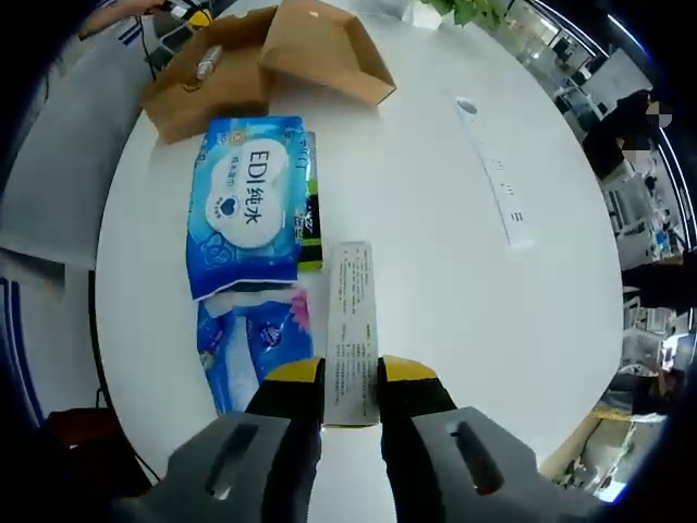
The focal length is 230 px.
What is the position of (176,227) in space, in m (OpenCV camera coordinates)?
(-0.188, -0.034, 0.197)

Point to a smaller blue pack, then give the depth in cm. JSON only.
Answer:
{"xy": [253, 347], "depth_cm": 13.2}

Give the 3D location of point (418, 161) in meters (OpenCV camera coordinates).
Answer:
(0.083, -0.115, 0.249)

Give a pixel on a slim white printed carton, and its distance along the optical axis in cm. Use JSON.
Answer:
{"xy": [352, 327], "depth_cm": 11.7}

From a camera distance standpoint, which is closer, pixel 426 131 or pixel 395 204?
pixel 395 204

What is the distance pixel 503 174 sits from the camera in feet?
0.880

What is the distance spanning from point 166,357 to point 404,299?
257 mm

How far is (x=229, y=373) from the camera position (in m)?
0.125

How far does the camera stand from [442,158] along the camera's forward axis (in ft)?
0.840

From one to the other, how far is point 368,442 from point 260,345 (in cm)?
15.5

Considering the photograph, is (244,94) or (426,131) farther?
(426,131)

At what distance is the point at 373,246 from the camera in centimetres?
21.8

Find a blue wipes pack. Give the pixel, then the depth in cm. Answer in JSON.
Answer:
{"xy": [245, 202], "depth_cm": 17.8}

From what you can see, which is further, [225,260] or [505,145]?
[505,145]

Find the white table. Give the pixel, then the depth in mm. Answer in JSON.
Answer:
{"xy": [436, 217], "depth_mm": 235}

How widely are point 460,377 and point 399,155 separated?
259 mm

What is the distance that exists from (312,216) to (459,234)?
159 millimetres

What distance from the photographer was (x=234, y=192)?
0.178m

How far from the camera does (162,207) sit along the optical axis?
19.9 centimetres

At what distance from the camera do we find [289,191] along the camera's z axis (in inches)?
7.29

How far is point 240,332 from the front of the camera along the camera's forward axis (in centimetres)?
13.7
